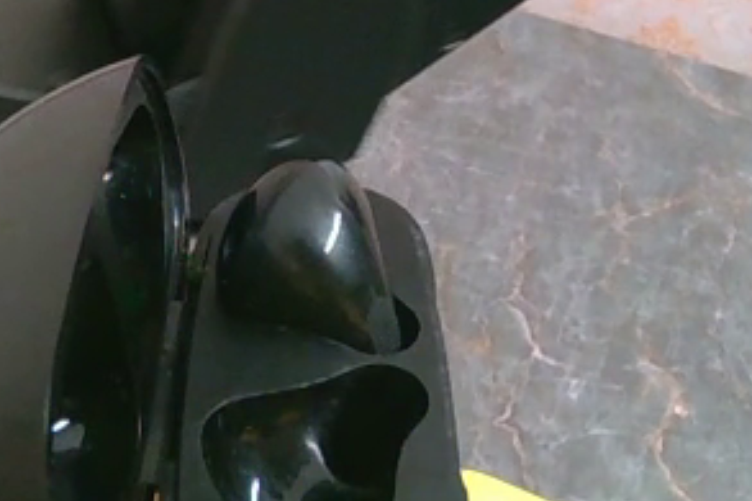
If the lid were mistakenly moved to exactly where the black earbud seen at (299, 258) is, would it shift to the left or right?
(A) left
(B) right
B
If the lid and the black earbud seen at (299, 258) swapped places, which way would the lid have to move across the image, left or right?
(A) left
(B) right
B
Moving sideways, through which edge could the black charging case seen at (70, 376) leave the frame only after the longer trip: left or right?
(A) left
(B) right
B
